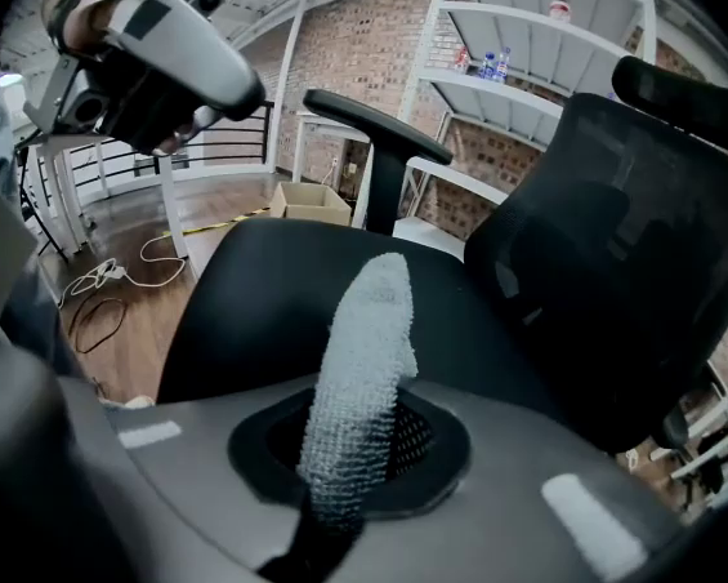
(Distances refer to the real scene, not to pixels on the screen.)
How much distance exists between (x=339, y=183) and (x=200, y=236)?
56.93 inches

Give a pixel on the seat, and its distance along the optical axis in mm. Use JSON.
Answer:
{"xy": [325, 290], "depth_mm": 183}

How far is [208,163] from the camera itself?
175.6 cm

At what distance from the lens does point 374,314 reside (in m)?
0.086

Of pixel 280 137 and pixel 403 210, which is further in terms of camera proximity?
pixel 280 137

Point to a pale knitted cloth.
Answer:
(362, 368)

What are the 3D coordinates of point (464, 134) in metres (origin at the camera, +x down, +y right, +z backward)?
(-1.065, 0.711, -1.019)

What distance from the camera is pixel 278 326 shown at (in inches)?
5.68

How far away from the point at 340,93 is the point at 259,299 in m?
2.294

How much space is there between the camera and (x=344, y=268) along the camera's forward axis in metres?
0.215

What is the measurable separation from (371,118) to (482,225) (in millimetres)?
304

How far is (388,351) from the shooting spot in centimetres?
7.7

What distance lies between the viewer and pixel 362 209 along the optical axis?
1.165m

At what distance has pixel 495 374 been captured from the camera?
0.634 feet

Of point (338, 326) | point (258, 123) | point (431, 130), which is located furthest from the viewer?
point (258, 123)

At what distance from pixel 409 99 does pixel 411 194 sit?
0.815 meters

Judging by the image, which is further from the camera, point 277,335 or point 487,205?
point 487,205

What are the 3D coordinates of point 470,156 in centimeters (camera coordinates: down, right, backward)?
(-91.4, 75.2, -107.0)

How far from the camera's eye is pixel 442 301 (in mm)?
250
